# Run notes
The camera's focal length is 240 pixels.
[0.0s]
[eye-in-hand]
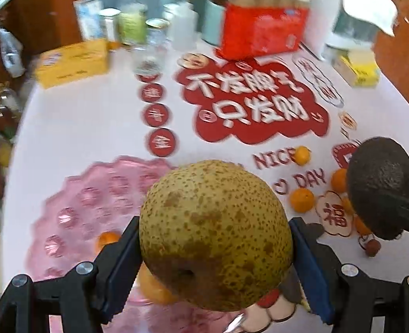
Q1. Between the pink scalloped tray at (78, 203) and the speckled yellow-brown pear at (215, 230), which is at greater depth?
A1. The pink scalloped tray

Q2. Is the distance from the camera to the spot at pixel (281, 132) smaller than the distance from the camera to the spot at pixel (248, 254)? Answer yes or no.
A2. No

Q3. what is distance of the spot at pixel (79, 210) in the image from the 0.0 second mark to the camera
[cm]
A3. ~29.5 centimetres

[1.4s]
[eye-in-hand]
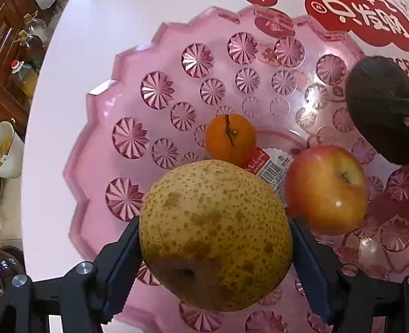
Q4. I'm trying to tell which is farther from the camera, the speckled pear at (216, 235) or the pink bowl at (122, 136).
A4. The pink bowl

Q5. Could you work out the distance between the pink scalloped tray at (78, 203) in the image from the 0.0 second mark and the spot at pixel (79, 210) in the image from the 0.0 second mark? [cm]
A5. ~1.0 centimetres

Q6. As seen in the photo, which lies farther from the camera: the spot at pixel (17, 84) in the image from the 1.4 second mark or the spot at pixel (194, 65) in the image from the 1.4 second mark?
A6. The spot at pixel (17, 84) in the image from the 1.4 second mark

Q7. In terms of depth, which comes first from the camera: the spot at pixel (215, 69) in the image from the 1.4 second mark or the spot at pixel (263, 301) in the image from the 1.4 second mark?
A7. The spot at pixel (263, 301) in the image from the 1.4 second mark

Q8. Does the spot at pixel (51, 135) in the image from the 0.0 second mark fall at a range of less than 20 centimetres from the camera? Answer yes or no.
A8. No

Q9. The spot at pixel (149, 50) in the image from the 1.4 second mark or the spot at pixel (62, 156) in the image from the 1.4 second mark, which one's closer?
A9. The spot at pixel (149, 50) in the image from the 1.4 second mark

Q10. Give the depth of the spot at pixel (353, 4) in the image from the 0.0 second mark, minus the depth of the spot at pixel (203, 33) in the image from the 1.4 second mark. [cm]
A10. 26.5 centimetres

